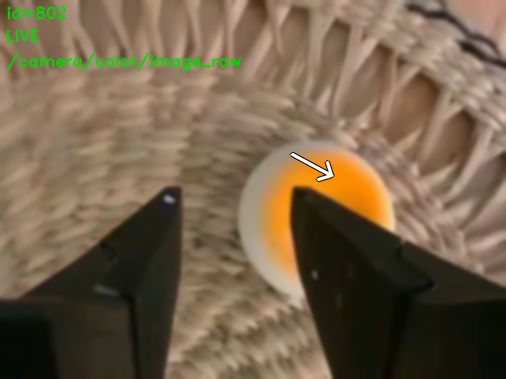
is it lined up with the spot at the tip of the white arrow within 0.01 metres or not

no

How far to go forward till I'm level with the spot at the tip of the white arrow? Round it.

~0.03 metres

